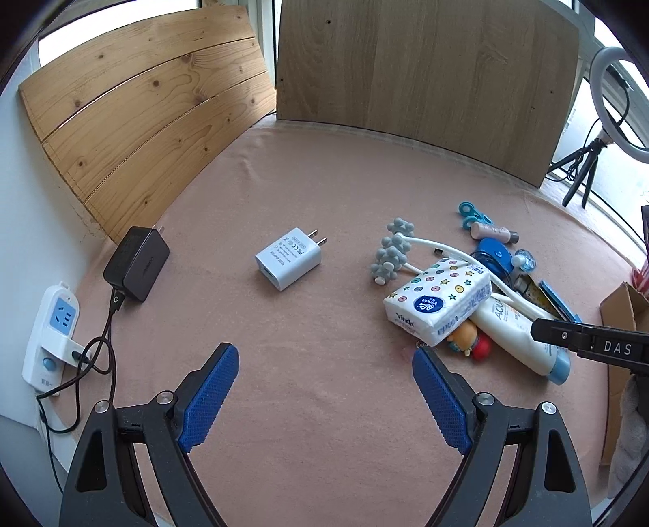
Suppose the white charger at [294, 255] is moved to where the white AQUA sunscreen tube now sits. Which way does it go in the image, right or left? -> right
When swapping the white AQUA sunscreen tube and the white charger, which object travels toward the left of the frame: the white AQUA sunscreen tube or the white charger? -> the white AQUA sunscreen tube
